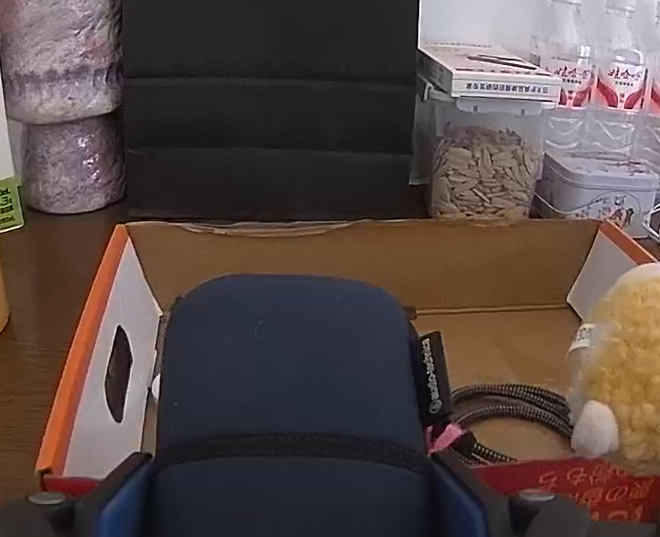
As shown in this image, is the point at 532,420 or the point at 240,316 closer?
the point at 240,316

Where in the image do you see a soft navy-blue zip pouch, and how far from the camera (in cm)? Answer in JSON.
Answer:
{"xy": [288, 419], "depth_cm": 13.6}

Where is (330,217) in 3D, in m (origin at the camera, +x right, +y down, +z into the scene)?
(0.000, -0.046, 0.614)

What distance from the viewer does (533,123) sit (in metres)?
0.576

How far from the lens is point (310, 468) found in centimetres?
12.7

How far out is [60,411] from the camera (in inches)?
9.60

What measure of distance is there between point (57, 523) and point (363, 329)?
8.6cm

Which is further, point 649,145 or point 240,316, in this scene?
point 649,145

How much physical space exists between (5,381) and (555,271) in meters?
0.370

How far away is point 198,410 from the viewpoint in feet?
0.450

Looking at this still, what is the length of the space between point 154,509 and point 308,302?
2.48 inches

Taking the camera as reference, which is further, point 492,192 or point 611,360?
point 492,192

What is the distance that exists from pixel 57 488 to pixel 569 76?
1.948ft

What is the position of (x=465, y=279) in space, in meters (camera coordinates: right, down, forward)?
(0.092, 0.007, 0.457)

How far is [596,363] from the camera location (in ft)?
0.559

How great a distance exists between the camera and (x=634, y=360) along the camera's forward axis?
163 millimetres

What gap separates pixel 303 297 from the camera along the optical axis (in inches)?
6.51

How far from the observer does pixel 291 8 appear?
0.540m
